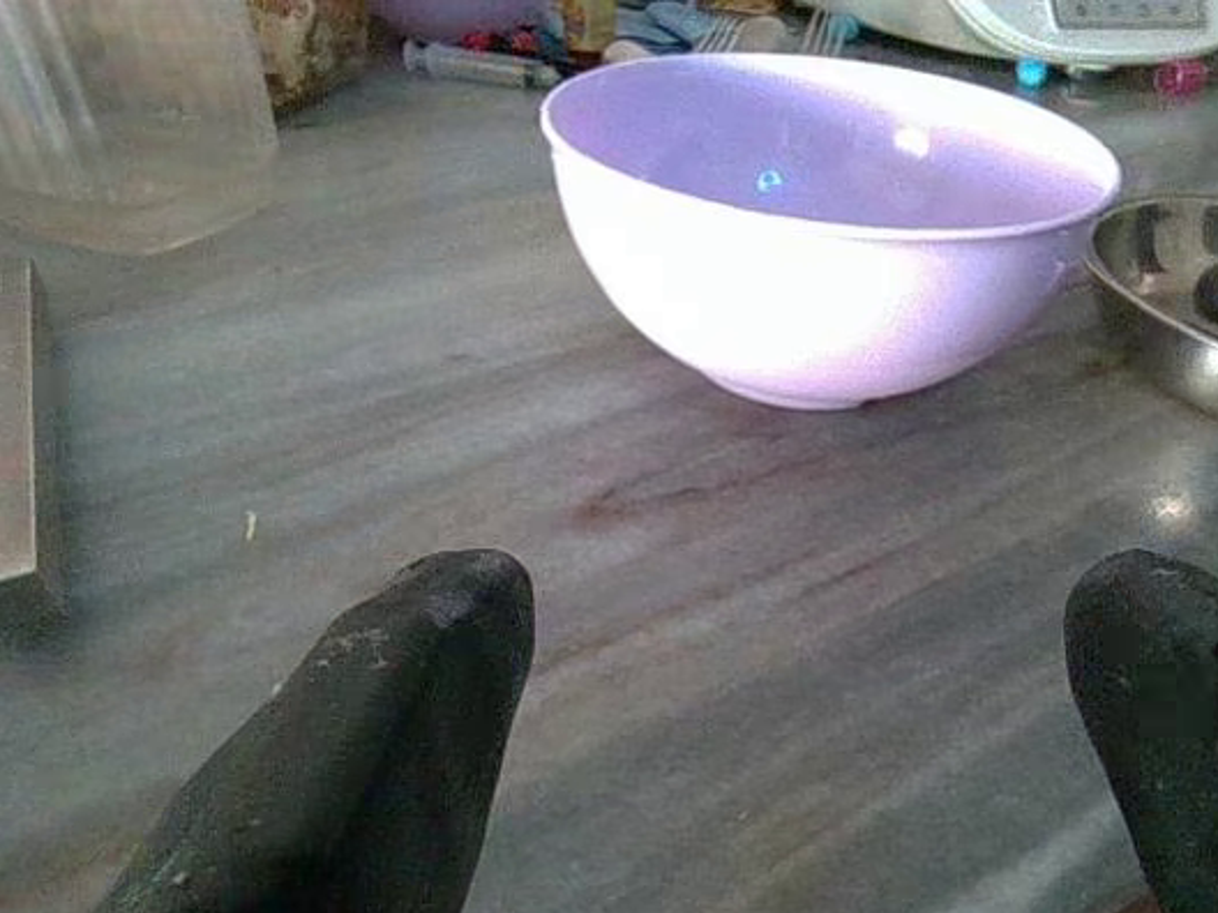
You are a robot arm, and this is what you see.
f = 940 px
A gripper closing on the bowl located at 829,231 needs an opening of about 10.9 centimeters.
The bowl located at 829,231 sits 17.4 centimeters from the camera.
